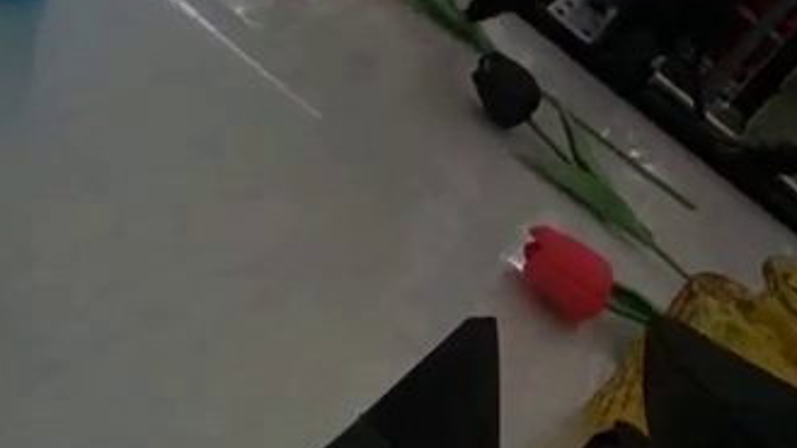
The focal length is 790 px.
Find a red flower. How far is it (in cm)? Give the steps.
Pixel: (570, 277)
Opposite edges: (524, 256), (609, 298)
Span in the image = sqrt((609 - 524)**2 + (298 - 256)**2) = 95 px
Actual span ~ 4.4 cm
Depth = focal length * actual span / span in the image = 790 * 4.4 / 95 = 36.6 cm
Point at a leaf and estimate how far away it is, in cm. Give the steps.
Pixel: (570, 177)
Opposite edges: (542, 157), (653, 239)
Span in the image = sqrt((653 - 542)**2 + (239 - 157)**2) = 138 px
Actual span ~ 8.7 cm
Depth = focal length * actual span / span in the image = 790 * 8.7 / 138 = 49.8 cm
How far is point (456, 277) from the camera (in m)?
0.35
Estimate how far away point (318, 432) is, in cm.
24.4
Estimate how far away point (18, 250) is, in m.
0.23
